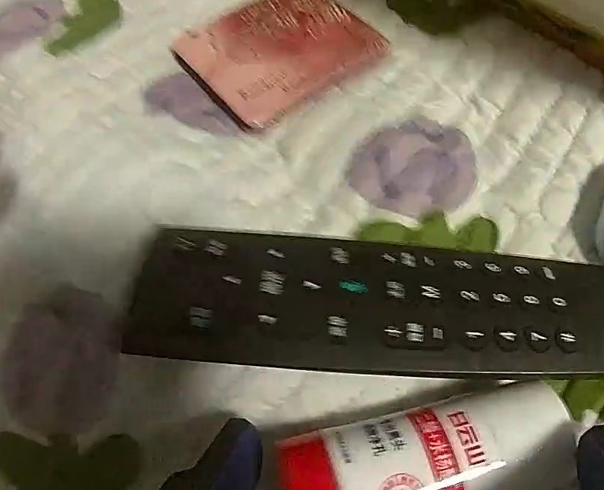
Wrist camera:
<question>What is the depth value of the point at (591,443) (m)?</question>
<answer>0.084 meters</answer>
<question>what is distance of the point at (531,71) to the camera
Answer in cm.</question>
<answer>16.7 centimeters</answer>
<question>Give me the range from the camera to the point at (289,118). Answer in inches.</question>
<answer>6.7 inches</answer>
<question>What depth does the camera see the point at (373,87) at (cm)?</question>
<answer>17.5 centimeters</answer>
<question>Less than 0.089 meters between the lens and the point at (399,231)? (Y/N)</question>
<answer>N</answer>
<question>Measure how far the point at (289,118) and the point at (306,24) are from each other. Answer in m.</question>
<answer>0.049 meters</answer>
